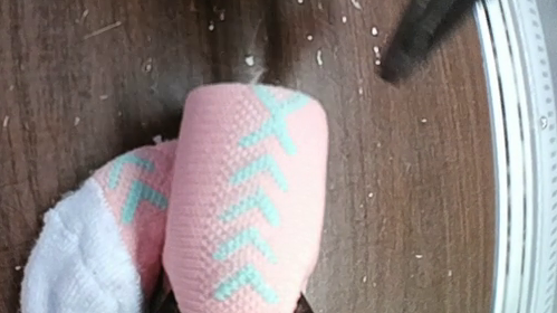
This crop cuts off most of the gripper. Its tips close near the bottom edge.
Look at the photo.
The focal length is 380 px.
1. what correction lines the end effector up with the sock seen at (247, 204)? horizontal and vertical
a) right 0.1 inches, down 1.6 inches
b) right 0.1 inches, up 1.6 inches
b
